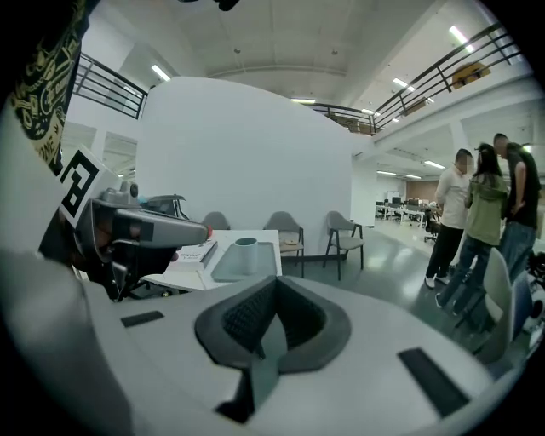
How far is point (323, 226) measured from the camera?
1.828m

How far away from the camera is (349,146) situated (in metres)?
1.672

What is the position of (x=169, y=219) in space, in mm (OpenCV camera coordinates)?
(-112, 6, 114)

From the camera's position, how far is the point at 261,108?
1.621 metres

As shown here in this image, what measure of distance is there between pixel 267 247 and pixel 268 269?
222 mm

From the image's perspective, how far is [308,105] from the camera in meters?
3.296

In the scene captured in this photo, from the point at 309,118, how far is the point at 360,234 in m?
1.838

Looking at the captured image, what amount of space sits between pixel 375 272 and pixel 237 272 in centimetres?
194.9

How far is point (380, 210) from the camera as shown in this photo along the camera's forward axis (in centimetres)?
492.9

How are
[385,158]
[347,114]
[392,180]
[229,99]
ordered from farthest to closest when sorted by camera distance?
[392,180] > [385,158] > [347,114] > [229,99]

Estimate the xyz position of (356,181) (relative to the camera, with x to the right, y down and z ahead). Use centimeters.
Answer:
(300.8, -116.5, 424.5)

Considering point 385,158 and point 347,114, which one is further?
point 385,158

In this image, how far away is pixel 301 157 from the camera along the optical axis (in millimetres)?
1708

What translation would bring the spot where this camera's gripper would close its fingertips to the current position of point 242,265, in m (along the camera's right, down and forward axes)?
(-0.110, 0.132, 0.325)

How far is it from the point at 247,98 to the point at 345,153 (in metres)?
1.744

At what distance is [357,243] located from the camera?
56.38 inches

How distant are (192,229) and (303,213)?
69.00 inches

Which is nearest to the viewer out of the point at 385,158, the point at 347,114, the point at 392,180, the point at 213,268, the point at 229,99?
the point at 213,268

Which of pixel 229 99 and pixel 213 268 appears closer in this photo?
pixel 213 268

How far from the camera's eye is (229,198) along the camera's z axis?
5.896ft

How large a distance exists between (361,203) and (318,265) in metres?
3.835

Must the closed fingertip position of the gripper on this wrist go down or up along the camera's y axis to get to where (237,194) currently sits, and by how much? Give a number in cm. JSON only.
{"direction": "up", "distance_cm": 32.0}

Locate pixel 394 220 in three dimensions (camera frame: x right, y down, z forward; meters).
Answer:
(5.527, 0.321, 4.683)

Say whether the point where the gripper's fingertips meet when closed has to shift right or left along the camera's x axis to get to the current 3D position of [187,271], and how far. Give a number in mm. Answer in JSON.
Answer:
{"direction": "left", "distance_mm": 336}

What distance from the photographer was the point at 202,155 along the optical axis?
1.722 meters

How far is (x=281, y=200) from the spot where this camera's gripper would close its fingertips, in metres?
1.700
